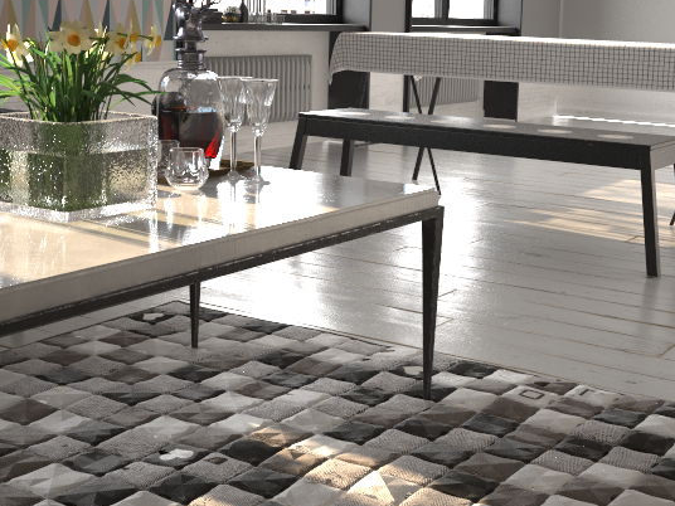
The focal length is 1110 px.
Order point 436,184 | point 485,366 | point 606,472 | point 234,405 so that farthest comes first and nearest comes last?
point 436,184, point 485,366, point 234,405, point 606,472

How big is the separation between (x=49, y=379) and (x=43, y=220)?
30.9 inches

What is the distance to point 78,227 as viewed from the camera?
1.93 meters

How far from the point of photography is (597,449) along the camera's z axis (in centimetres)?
226

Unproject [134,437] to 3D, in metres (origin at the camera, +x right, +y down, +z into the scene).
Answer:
(-0.41, 0.37, 2.33)

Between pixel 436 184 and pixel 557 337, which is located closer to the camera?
pixel 557 337

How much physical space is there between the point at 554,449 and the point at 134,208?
0.96 metres

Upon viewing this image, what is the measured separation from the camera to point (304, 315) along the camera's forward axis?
3291 millimetres

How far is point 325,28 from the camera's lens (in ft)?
22.9

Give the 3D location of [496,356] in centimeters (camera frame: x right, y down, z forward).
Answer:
(42, 27, 292)

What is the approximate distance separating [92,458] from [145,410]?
26 cm

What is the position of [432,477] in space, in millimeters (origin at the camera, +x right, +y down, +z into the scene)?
(181, 422, 2125)

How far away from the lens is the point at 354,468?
2.15 m

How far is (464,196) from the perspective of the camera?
5.45 m

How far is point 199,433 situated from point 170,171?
54cm

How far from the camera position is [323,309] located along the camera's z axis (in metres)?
3.38

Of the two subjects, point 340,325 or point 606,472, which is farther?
point 340,325

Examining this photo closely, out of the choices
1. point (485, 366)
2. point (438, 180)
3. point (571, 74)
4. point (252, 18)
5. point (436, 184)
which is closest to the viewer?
point (485, 366)

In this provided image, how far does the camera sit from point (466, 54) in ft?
15.7

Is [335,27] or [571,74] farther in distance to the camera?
[335,27]

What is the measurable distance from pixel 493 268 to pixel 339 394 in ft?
4.87

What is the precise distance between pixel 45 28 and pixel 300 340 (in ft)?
9.33

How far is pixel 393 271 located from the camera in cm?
387
